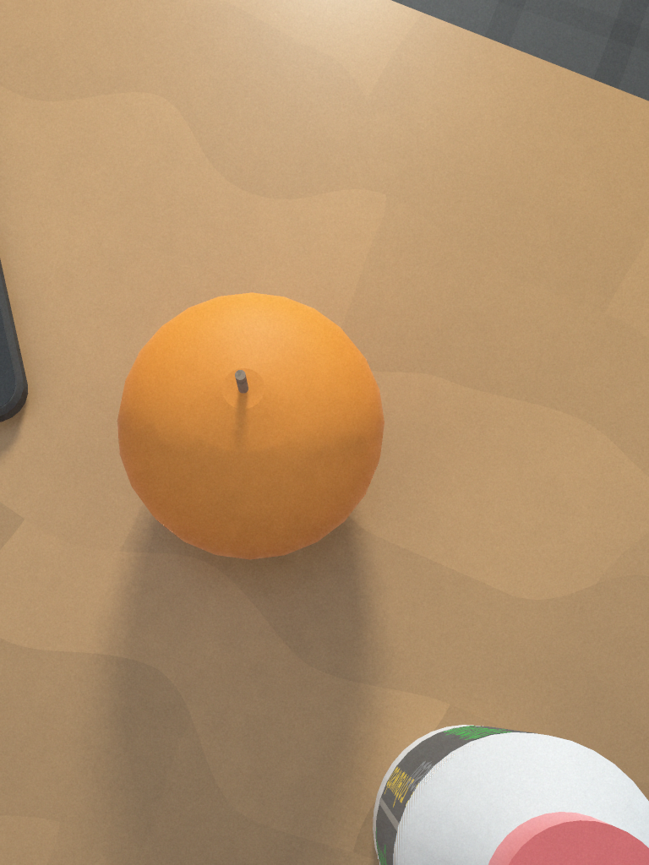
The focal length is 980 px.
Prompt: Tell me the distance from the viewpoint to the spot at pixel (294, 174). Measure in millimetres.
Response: approx. 327 millimeters

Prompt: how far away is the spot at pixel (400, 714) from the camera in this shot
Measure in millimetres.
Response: approx. 281 millimeters

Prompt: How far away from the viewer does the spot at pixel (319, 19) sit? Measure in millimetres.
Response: approx. 343 millimeters

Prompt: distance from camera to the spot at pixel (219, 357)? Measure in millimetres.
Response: approx. 240 millimeters

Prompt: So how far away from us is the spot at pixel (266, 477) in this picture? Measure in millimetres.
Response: approx. 236 millimeters

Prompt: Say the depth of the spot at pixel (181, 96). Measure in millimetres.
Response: approx. 335 millimeters

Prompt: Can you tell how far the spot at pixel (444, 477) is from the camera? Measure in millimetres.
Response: approx. 300 millimeters

